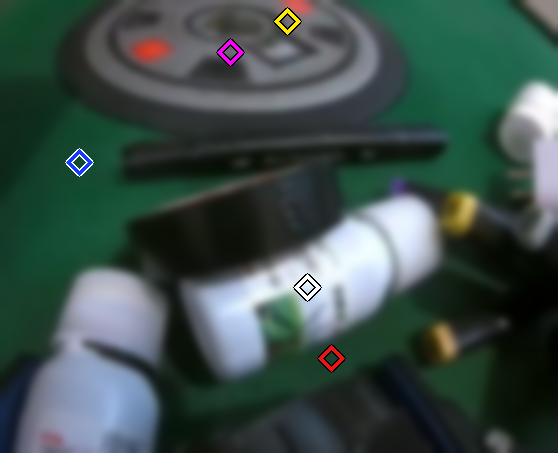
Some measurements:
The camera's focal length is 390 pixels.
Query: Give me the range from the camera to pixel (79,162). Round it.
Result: I'd say 0.15 m.
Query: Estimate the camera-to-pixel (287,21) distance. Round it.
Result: Approximately 0.24 m.
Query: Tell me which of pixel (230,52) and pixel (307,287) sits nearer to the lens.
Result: Pixel (307,287), by the look of it.
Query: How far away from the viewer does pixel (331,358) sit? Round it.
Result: Pixel (331,358) sits about 0.12 m away.
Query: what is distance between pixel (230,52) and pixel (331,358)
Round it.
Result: ~0.17 m
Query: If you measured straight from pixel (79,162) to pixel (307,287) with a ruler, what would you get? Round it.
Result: 0.12 m
